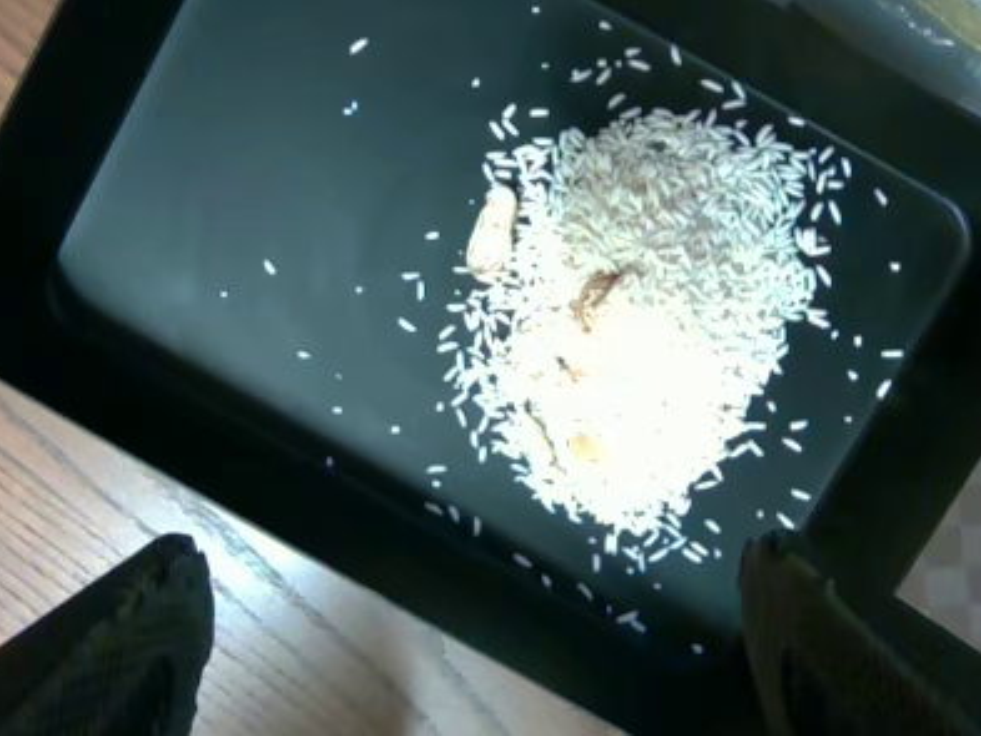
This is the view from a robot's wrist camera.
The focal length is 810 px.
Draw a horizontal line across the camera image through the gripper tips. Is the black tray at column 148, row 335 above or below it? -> above
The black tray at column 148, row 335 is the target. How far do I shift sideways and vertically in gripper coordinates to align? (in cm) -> 10.2 left and 5.5 down
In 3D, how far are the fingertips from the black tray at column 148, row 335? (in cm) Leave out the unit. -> 19.3
